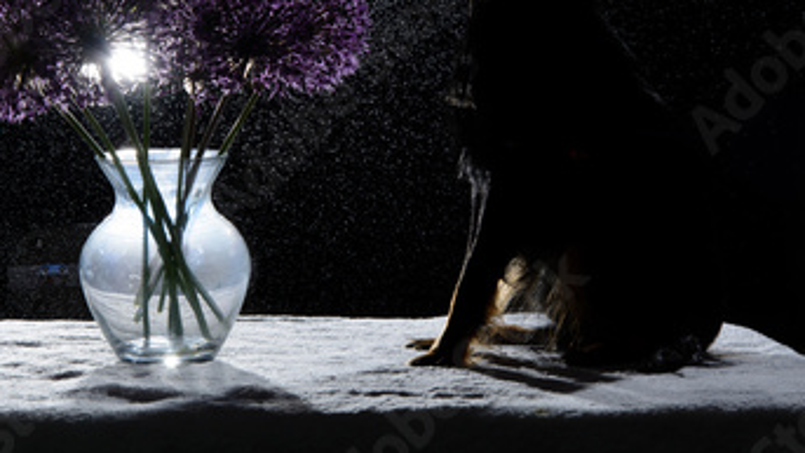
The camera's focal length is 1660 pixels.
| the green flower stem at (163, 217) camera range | 122 cm |
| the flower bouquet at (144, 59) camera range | 122 cm |
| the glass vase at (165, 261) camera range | 121 cm |
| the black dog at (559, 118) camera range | 121 cm |
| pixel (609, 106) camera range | 122 cm |
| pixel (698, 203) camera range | 124 cm |
